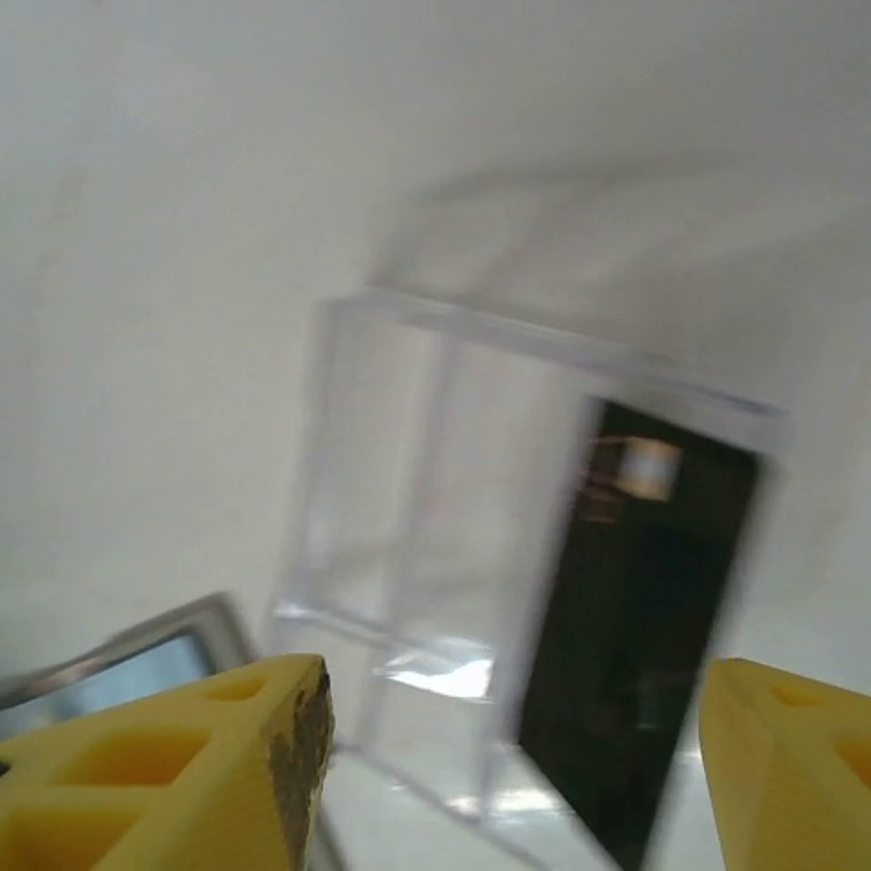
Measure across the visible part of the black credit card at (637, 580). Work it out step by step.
Physical size ≈ 8.2 cm
Edges: (569, 802), (684, 430)
Apparent size = √((684 − 569)² + (802 − 430)²) = 389 px
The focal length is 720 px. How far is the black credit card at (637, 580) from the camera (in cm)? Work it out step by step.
Depth = focal length × physical size / apparent size = 720 × 8.2 / 389 = 15.2 cm
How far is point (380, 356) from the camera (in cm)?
20.9
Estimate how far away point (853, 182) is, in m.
0.166
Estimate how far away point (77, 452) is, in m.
0.250
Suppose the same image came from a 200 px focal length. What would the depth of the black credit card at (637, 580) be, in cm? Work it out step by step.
Depth = focal length × physical size / apparent size = 200 × 8.2 / 389 = 4.2 cm
